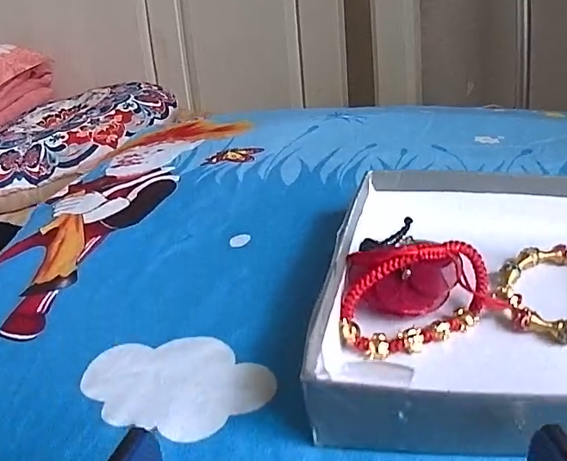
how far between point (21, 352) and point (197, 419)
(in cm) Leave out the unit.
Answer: 11.7
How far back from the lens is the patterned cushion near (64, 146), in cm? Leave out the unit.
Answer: 66.6
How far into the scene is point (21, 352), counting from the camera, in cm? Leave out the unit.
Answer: 24.7
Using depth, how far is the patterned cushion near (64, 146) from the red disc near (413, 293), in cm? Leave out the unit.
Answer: 58.4
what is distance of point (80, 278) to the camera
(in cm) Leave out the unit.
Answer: 30.7
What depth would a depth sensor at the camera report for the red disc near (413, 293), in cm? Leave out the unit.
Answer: 22.0
